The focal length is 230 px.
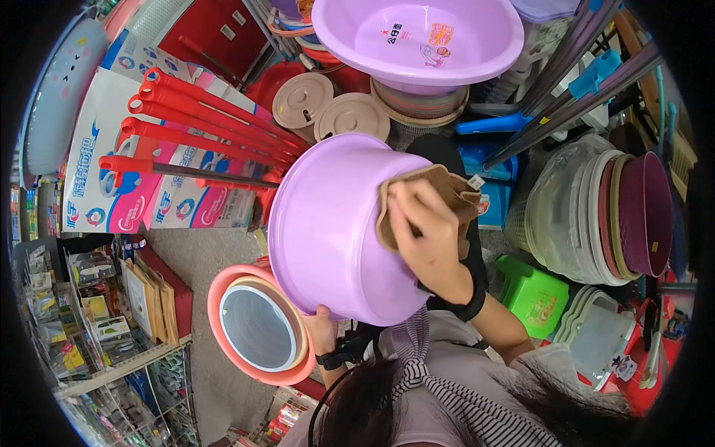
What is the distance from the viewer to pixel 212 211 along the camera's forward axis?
0.67 meters

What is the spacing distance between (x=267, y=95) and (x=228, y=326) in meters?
0.93

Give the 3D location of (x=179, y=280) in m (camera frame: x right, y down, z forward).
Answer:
(-1.062, 0.358, 1.039)

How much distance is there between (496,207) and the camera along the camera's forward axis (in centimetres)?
72.9

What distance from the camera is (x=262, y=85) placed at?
836mm

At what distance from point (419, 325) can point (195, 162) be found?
65.7 centimetres

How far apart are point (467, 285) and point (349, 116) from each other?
53.8 cm

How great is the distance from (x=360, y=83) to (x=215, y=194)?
68.8cm

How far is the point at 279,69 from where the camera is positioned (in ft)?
2.63

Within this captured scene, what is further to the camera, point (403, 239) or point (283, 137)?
point (283, 137)

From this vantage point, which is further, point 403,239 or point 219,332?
point 219,332

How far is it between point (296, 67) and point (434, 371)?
1.09 meters

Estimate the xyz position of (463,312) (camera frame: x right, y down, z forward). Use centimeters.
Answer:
(13.1, 11.1, 23.7)

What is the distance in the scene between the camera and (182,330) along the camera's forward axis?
101.4cm

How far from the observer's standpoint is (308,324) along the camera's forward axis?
32.9cm

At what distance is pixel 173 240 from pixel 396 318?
4.422 feet

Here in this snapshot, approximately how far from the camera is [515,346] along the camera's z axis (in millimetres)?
241

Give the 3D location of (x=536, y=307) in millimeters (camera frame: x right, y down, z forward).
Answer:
(557, 266, 500)

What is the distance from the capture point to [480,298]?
0.23 metres

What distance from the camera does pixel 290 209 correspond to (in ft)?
0.95
